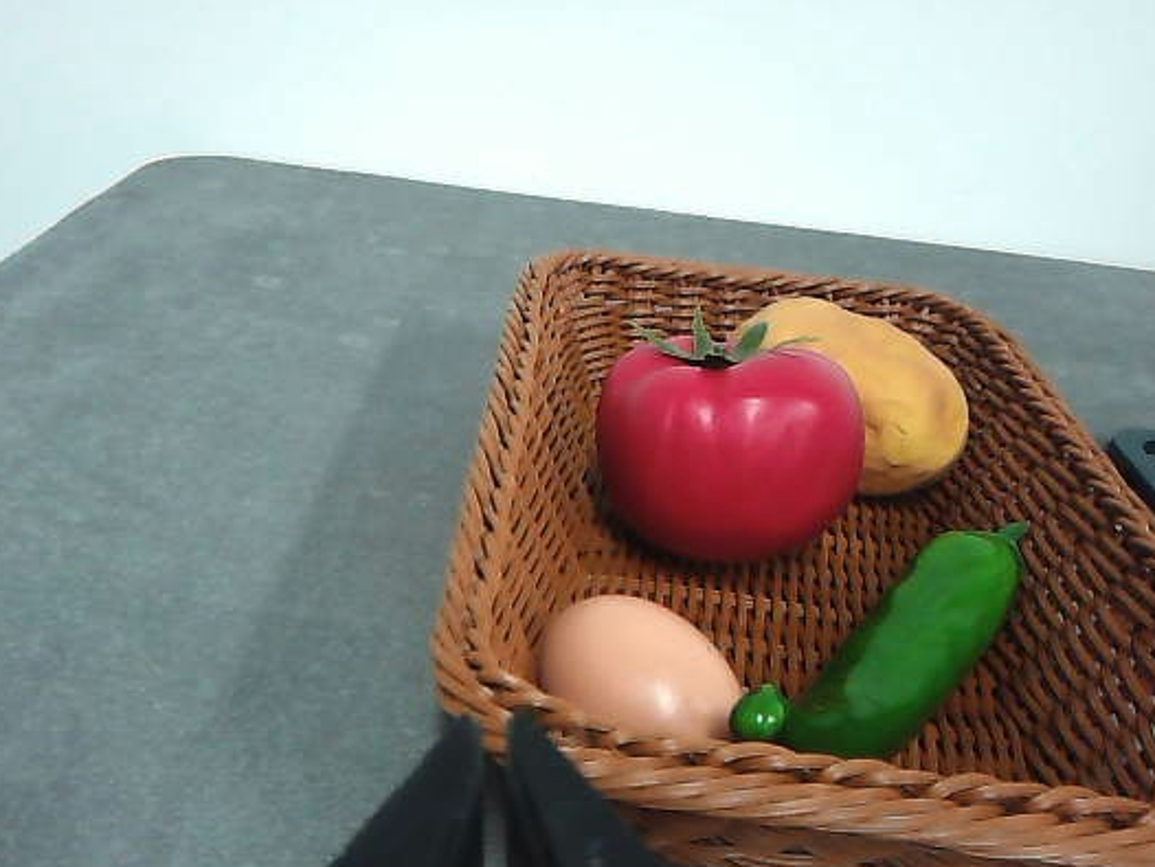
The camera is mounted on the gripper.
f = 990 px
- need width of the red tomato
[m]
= 0.083
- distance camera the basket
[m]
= 0.197
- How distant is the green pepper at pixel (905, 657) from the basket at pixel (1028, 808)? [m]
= 0.074
